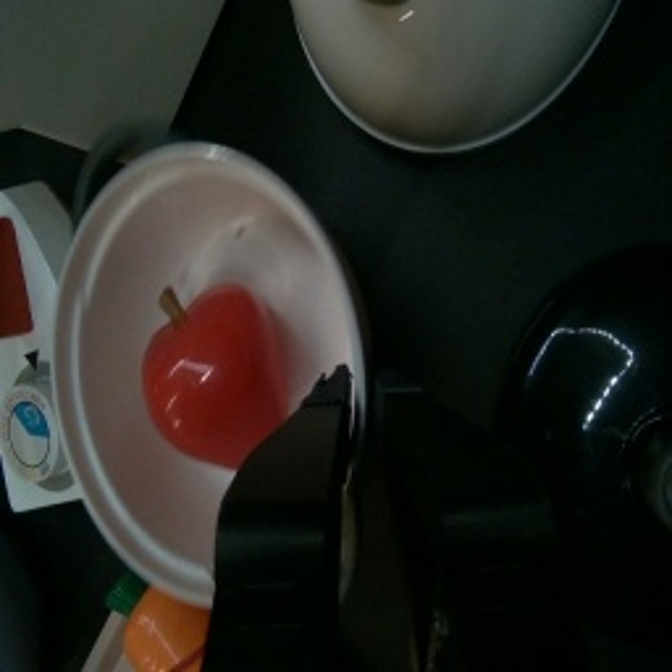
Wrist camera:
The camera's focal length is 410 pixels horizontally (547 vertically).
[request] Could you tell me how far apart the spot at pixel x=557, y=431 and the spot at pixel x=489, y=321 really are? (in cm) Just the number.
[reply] 4
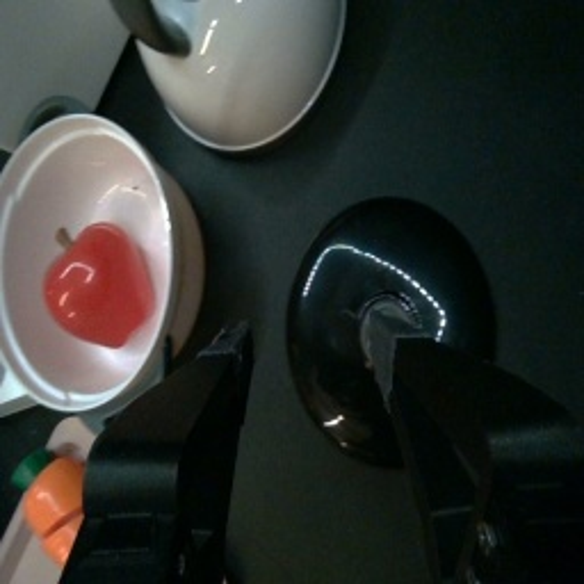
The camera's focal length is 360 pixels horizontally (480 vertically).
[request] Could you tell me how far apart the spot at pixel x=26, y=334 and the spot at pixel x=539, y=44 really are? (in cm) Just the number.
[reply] 31
